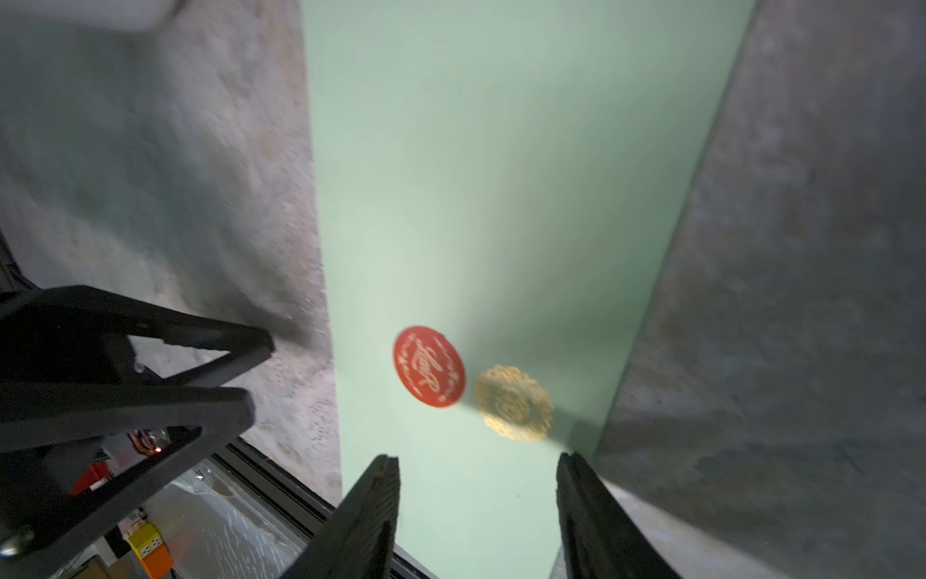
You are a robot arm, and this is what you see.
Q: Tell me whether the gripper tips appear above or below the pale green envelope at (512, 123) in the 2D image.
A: Below.
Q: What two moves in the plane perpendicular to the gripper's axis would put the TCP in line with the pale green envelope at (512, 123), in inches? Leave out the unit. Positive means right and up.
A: (0.4, 3.4)
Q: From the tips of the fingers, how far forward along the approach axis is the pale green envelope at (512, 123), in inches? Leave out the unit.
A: 1.0
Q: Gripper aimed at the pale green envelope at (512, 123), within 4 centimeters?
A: No.
